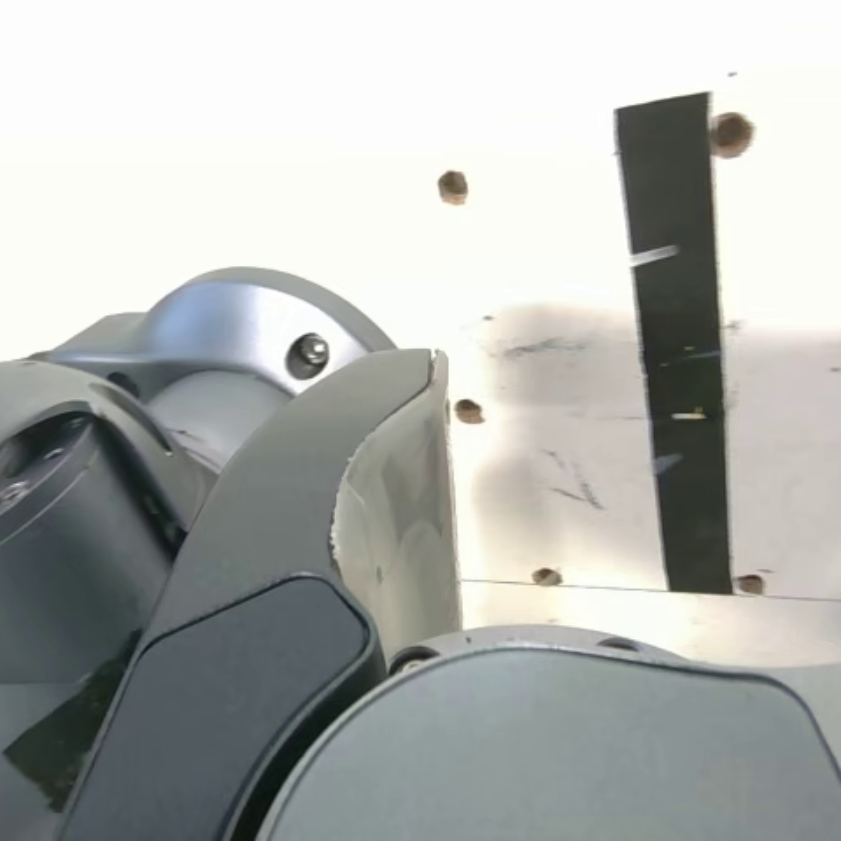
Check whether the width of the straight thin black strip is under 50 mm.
Yes.

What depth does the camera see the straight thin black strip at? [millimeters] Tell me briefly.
It's roughly 153 mm from the lens.

